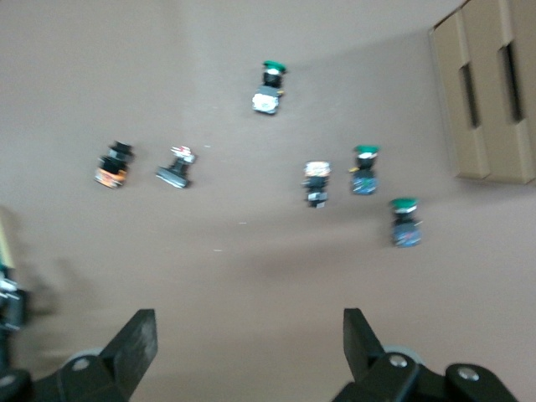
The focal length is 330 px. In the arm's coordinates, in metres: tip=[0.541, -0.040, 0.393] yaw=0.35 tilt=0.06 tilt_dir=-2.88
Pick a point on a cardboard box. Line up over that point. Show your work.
Cardboard box: pixel (491, 91)
Spot straight below the gripper: (275, 211)
Gap right in the picture ≈ 0.279 m
Gap up in the picture ≈ 0.170 m
Picture right, in the arm's axes = (cos(yaw), sin(yaw)) = (cos(0.35), sin(0.35)) = (0.939, 0.343)
Picture up, in the arm's axes = (-sin(yaw), cos(yaw)) = (-0.343, 0.939)
Move = gap right * picture right + gap up * picture up = 0.279 * (0.939, 0.343) + 0.170 * (-0.343, 0.939) = (0.204, 0.255) m
Goal = tip + move = (0.541, -0.040) + (0.204, 0.255) = (0.745, 0.215) m
Length of the move = sqrt(0.204^2 + 0.255^2) = 0.327 m
Lined up to begin with (within 0.02 m)? 0.327 >= 0.02, so no
